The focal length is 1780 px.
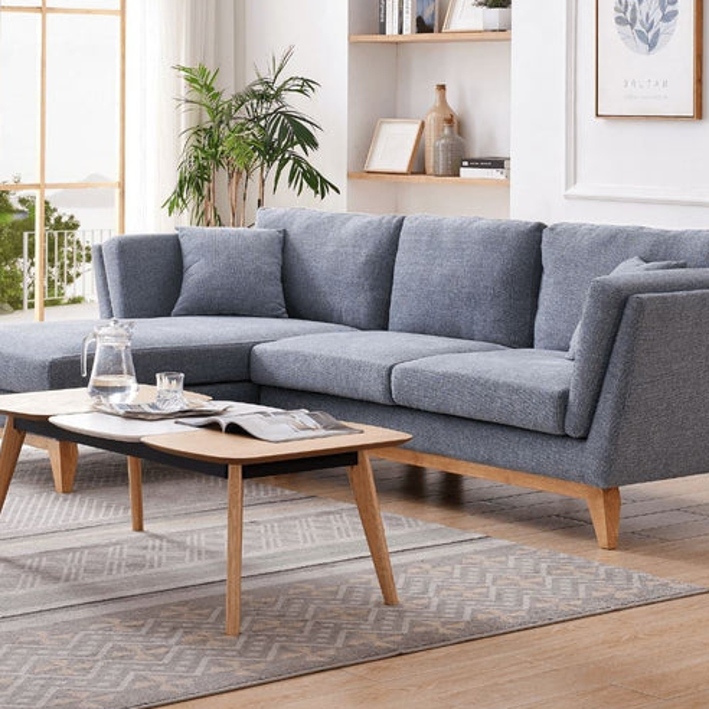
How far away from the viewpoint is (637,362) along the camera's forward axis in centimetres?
484

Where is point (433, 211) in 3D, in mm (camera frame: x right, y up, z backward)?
(371, 677, -8380)

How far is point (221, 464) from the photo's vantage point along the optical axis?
4.00 meters

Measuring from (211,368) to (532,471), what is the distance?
140 centimetres

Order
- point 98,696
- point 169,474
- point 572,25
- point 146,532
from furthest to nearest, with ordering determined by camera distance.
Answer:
point 572,25
point 169,474
point 146,532
point 98,696

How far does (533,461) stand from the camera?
5053mm

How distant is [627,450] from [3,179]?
4508mm

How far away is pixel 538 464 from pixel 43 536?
1.40m

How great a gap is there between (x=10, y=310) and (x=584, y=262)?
12.4ft

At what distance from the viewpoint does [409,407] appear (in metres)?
5.48

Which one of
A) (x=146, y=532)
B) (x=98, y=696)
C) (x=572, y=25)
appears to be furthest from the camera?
(x=572, y=25)

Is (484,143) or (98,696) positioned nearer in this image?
(98,696)

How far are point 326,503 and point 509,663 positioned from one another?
1725 mm

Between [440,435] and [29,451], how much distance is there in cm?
173

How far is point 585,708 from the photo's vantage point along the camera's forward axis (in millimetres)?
3499

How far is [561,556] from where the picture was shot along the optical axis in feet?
15.5

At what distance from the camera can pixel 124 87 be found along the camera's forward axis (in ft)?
28.4

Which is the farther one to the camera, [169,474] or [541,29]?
[541,29]

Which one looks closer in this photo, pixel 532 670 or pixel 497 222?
pixel 532 670

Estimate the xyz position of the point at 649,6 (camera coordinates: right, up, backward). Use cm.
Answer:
(114, 135, -685)

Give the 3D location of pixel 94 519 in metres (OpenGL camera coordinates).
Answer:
(-0.75, -0.48, -5.19)

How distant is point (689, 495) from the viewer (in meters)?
5.66

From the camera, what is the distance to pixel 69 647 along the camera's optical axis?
3.86 m
